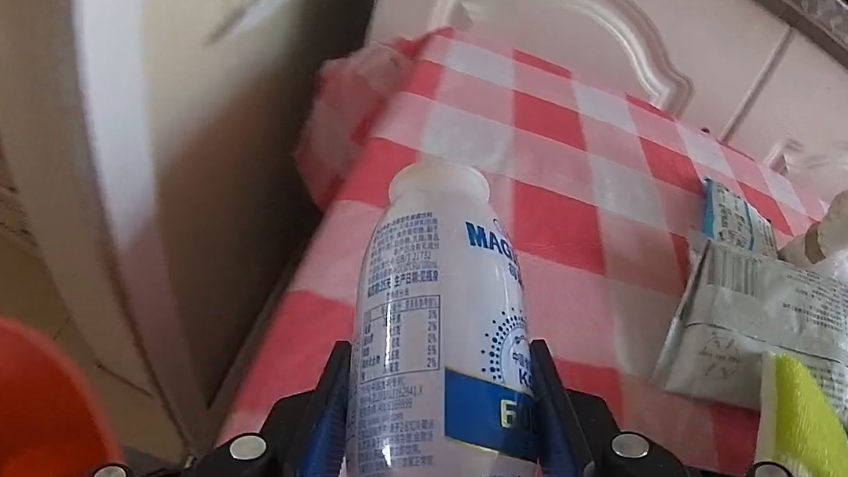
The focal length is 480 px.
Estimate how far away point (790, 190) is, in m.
0.423
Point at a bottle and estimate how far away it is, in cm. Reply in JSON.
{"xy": [440, 438], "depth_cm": 8.3}
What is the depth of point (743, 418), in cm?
20.1
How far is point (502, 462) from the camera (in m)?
0.083
